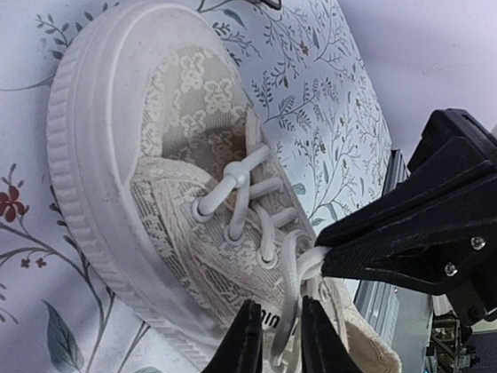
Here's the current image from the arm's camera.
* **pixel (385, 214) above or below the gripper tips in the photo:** above
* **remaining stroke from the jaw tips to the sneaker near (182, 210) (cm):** 1.6
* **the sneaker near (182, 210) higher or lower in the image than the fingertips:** higher
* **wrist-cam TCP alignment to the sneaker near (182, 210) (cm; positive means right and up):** [-3.3, +3.0]
